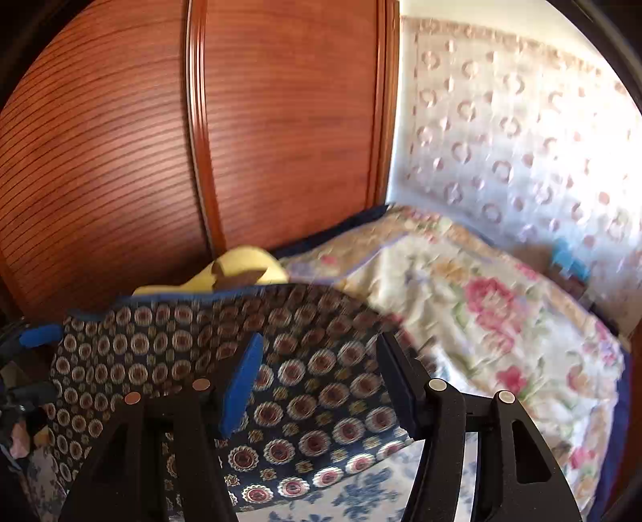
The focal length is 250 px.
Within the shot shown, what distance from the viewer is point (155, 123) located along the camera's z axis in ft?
0.864

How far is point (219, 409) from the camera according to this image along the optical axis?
2.50 inches

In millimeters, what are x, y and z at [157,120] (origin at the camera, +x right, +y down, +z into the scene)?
(-248, -236, 263)

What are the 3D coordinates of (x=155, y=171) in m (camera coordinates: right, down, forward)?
(-0.261, -0.164, 0.307)

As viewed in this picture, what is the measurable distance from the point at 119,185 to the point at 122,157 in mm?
45

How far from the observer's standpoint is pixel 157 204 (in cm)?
33.6

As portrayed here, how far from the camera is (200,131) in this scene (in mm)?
318

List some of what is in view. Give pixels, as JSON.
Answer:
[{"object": "floral quilt", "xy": [481, 304]}]

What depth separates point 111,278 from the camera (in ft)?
1.064

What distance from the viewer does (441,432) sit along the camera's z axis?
1.95 inches

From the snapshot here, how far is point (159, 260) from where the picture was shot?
38.3 centimetres

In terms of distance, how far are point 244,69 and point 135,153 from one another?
22.8cm

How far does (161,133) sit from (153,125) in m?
0.021

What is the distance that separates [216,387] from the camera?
0.070m
